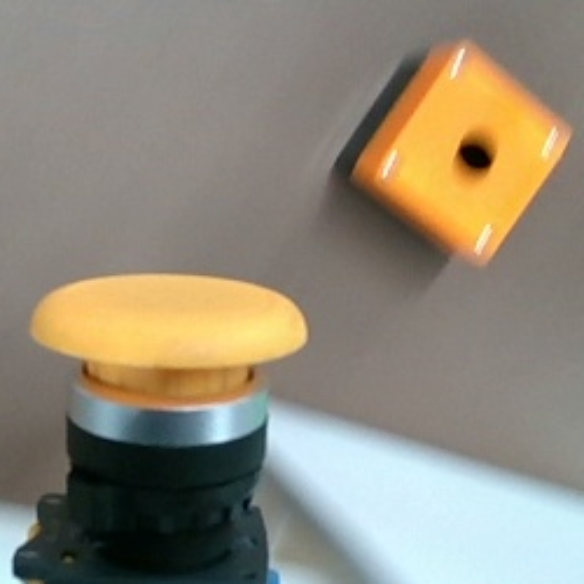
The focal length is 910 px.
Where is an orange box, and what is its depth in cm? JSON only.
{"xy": [466, 146], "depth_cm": 45.2}
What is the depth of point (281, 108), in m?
0.48
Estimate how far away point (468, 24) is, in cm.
48.9
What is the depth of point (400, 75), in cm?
48.8
